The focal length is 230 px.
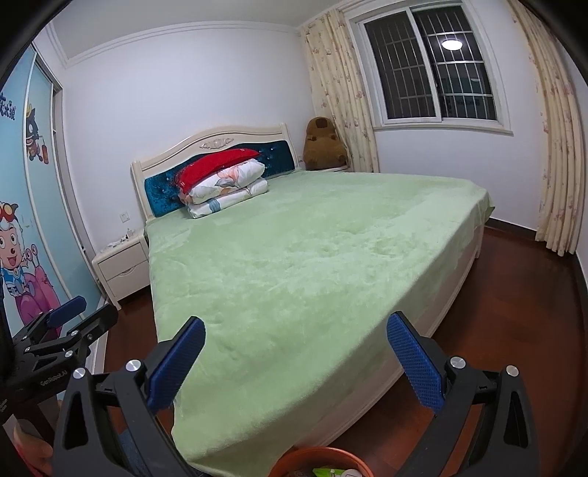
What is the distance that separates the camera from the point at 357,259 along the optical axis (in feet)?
1.80

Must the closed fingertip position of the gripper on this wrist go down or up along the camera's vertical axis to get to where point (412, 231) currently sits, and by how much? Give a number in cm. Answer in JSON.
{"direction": "up", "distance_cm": 10.6}

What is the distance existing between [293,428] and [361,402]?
0.961 ft

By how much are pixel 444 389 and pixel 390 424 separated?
0.73m

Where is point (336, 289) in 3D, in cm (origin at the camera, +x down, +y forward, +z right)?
(7.3, 45.8, 8.2)

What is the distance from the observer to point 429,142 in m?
1.69

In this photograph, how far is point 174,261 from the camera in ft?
2.60

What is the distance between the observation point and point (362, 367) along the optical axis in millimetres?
372

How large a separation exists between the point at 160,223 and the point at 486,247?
100.46 inches

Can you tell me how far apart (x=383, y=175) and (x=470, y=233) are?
0.96 metres

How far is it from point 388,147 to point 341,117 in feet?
2.27

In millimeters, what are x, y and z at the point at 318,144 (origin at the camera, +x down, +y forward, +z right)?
(-1279, 2414, 260)

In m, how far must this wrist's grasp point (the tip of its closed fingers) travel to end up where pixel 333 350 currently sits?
0.25

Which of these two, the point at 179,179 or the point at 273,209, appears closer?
the point at 273,209

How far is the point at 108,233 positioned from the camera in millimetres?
1569

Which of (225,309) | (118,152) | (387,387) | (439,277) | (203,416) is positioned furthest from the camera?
(118,152)

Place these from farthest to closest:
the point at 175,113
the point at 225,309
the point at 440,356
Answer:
the point at 175,113 → the point at 225,309 → the point at 440,356

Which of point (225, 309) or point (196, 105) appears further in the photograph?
point (196, 105)

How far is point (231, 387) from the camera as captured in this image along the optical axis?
301 millimetres

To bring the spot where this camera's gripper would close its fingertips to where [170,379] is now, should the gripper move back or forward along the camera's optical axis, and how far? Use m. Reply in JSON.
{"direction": "back", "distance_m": 0.052}

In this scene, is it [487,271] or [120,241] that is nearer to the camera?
[487,271]

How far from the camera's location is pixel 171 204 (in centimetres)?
176.0

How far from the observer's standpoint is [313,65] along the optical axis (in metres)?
2.14

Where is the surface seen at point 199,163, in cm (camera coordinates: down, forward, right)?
(-68.2, 149.0, -72.6)

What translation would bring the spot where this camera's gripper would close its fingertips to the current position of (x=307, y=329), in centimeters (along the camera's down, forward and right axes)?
(9.5, 25.0, 1.9)

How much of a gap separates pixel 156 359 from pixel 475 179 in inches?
88.97

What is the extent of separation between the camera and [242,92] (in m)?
1.95
